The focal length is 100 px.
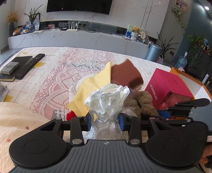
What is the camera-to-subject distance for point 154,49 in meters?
1.55

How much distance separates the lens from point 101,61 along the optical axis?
1.598 ft

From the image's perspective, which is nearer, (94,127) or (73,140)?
(73,140)

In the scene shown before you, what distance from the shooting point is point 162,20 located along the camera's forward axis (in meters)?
1.50

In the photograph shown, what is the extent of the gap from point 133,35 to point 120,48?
40.1cm

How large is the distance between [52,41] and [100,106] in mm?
1880

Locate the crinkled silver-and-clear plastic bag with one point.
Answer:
(106,105)

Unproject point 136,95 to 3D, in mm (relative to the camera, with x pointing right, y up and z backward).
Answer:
(63, -13, -203)

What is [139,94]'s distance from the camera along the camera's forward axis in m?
0.21

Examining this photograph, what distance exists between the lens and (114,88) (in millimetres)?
143

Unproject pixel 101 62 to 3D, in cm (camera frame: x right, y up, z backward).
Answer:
(-2.7, 13.2, -47.8)

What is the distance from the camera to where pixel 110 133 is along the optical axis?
0.406 feet

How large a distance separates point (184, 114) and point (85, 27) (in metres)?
1.99

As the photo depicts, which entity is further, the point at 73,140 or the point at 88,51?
the point at 88,51

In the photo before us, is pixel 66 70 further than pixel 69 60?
No

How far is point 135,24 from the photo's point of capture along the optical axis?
161.6cm

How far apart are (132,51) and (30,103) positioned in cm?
187.0

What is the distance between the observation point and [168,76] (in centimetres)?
27.3
